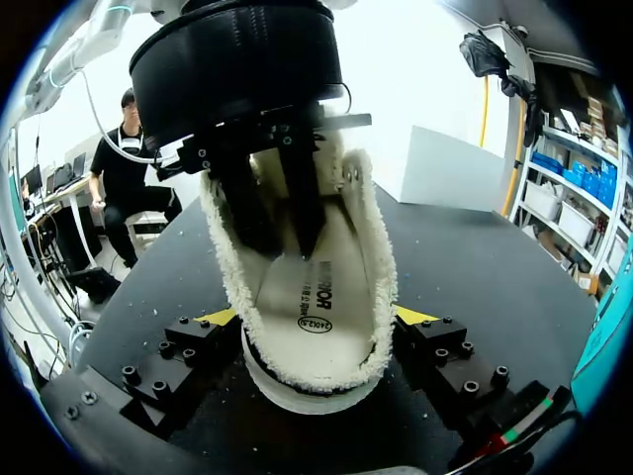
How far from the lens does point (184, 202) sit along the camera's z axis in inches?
58.40

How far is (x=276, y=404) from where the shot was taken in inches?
3.05

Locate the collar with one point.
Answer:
(376, 277)

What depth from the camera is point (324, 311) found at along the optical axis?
108 millimetres

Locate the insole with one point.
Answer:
(316, 297)

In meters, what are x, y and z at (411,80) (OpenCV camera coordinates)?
(0.665, -1.095, 1.070)

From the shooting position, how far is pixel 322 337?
0.092 m

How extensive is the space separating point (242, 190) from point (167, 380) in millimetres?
109

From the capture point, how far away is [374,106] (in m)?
1.261

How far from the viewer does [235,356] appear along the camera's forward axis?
0.286 ft

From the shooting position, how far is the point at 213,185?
0.114 meters

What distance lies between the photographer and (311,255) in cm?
14.7

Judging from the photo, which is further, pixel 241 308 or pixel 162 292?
pixel 162 292

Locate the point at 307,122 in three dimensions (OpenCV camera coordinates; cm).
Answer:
(-0.6, -6.2, 10.3)

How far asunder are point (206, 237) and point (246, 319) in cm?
15.9

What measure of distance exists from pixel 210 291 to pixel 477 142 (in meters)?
1.766

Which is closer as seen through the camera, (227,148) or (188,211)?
(227,148)

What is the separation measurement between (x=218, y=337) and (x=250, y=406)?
44mm

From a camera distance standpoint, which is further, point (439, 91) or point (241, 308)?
point (439, 91)
